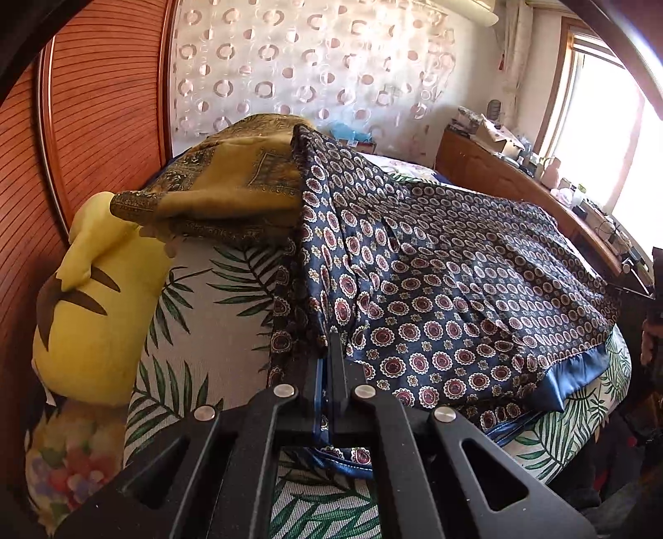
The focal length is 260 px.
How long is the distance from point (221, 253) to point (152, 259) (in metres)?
0.234

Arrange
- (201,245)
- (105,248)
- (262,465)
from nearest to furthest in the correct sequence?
(262,465), (201,245), (105,248)

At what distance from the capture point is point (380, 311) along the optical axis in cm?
15.7

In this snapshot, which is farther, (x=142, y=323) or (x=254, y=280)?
(x=142, y=323)

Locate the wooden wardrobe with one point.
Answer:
(103, 108)

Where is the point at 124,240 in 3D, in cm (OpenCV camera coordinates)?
(-30.8, -6.0, 30.2)

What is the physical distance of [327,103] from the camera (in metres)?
1.601

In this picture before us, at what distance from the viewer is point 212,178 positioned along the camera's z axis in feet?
0.671

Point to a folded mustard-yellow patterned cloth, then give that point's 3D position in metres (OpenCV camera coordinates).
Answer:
(231, 187), at (-0.073, -0.073, 0.184)

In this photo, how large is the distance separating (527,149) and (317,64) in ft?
5.446

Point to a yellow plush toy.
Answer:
[95,315]

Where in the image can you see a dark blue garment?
(448, 290)

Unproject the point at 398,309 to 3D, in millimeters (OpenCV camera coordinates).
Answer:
(48, 19, 163)

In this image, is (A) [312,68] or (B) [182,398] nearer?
(B) [182,398]

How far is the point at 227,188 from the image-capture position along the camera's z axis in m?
0.180

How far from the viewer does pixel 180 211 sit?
16.2 centimetres

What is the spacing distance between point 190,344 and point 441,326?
162mm

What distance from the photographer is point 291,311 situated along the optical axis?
141 mm

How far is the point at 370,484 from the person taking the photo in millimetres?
97

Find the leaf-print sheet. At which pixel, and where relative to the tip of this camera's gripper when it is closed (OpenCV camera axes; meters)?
(215, 315), offset (-0.071, -0.011, 0.025)

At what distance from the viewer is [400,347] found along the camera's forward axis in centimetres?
14.4

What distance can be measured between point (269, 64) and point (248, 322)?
1.962 m
